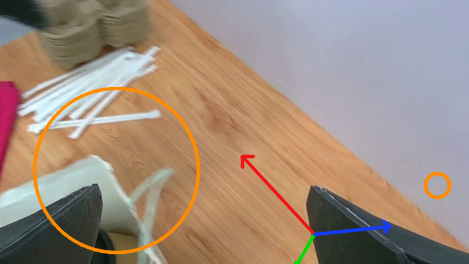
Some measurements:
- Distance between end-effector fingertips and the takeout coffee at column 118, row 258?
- 13.4 inches
